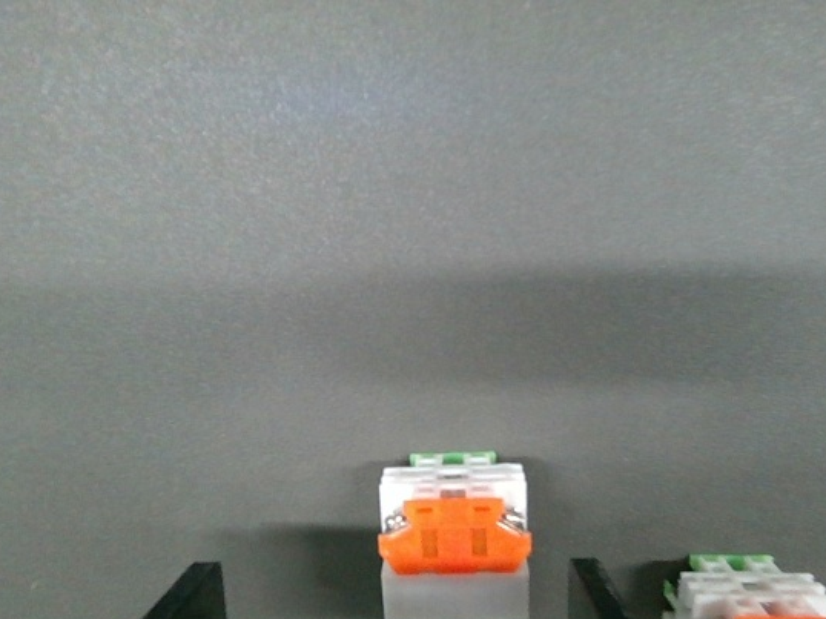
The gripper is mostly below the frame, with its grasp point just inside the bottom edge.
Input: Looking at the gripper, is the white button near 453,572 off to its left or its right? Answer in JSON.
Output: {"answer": "right"}
